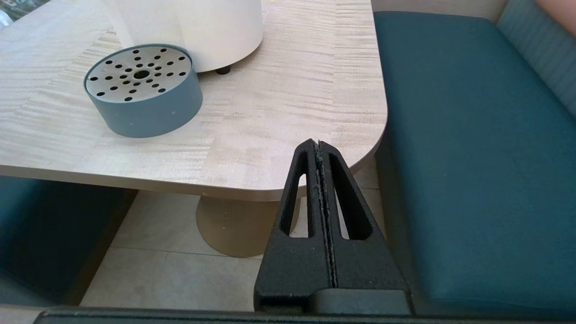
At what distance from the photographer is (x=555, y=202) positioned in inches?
22.24

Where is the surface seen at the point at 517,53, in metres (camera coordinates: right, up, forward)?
(0.739, 0.357, 0.933)

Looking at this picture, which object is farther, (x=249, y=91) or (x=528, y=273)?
(x=528, y=273)

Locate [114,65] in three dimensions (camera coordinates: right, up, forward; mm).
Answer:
(-202, 112, 330)

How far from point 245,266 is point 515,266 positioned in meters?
0.705

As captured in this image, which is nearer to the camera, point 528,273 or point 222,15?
point 222,15

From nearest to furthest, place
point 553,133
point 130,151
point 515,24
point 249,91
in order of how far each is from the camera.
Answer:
1. point 130,151
2. point 249,91
3. point 553,133
4. point 515,24

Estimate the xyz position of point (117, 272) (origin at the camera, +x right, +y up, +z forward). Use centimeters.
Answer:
(-56.0, -35.4, 93.4)

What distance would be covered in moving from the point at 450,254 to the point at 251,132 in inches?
16.56

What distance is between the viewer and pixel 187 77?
324 millimetres

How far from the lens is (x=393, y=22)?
1.072 meters

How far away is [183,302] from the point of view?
87.2cm

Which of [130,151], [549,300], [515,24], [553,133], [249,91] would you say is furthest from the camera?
[515,24]

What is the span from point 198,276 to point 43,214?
44.5cm

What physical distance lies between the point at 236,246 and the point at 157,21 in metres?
0.787

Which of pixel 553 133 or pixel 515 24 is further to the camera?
pixel 515 24

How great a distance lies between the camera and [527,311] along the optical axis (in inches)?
18.55

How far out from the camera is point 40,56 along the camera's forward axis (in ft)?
1.505

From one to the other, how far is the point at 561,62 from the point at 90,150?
3.804 ft

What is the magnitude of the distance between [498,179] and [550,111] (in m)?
0.306

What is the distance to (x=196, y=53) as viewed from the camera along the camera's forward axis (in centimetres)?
37.0

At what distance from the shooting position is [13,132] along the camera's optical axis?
33.8cm

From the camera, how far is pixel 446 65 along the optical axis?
34.66 inches
